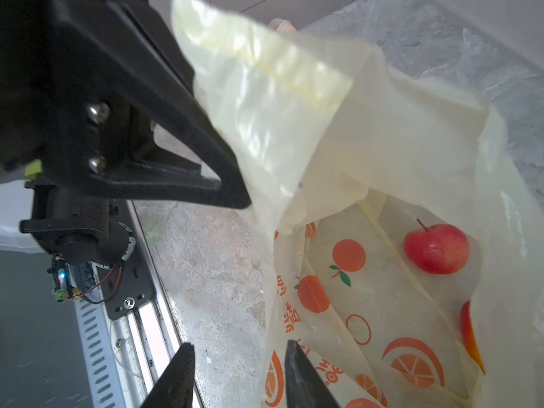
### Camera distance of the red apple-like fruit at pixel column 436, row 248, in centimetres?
approx. 32.8 centimetres

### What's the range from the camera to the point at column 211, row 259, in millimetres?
approx. 359 millimetres

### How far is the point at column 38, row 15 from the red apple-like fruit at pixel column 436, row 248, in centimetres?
approx. 39.0 centimetres

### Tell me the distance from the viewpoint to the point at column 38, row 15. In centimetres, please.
approx. 5.7 centimetres

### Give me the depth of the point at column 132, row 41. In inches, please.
approx. 2.6 inches

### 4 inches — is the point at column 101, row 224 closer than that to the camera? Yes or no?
no

